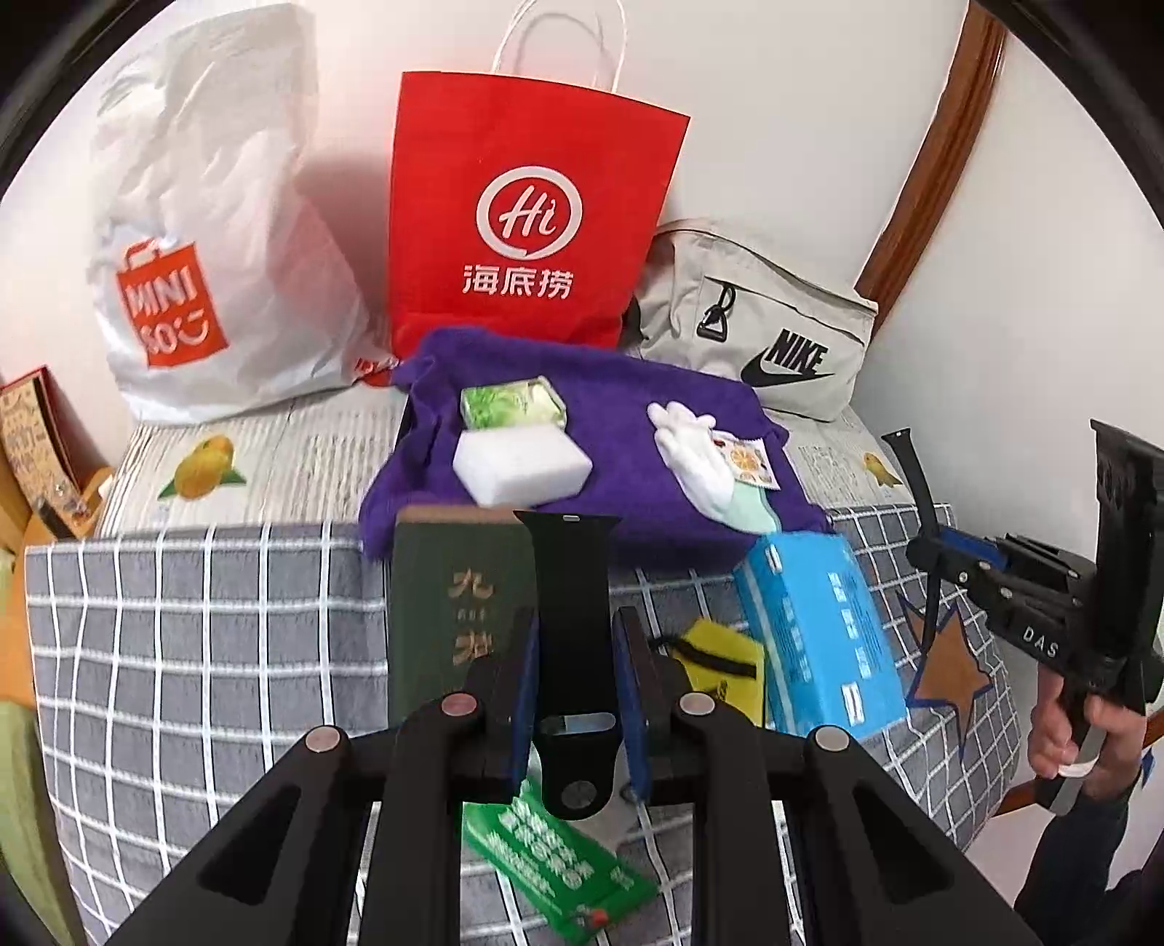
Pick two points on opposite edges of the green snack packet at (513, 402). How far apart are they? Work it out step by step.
Real span ~ 8.3 cm
Opposite edges: (460, 403), (562, 402)
Apparent span = sqrt((562 - 460)**2 + (403 - 402)**2) = 102 px
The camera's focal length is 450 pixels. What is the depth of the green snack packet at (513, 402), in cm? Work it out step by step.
Distance from the camera = focal length * real span / apparent span = 450 * 8.3 / 102 = 36.6 cm
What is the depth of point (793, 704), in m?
0.243
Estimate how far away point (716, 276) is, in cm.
40.0
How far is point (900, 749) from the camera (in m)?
0.248
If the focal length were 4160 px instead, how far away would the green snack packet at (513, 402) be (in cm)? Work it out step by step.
Distance from the camera = focal length * real span / apparent span = 4160 * 8.3 / 102 = 338.5 cm
